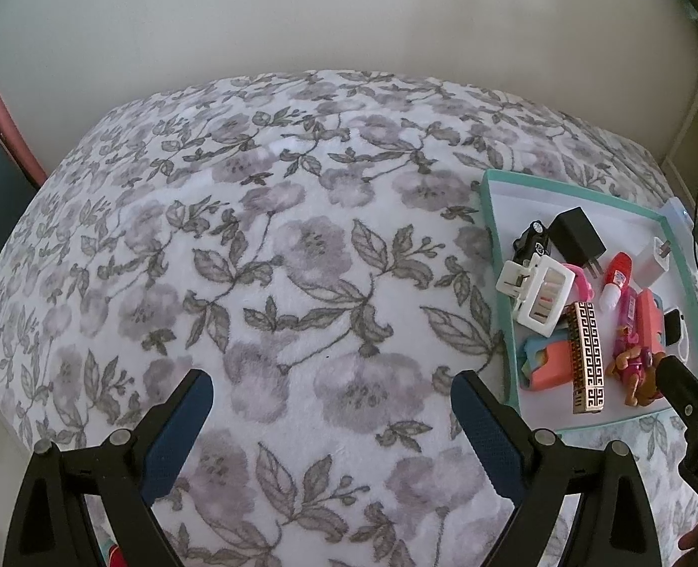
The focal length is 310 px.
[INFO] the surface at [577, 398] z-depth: 15 centimetres
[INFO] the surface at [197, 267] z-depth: 25 centimetres
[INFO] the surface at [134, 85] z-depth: 50 centimetres
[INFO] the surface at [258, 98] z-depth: 41 centimetres
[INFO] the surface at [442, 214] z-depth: 27 centimetres
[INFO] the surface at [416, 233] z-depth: 26 centimetres
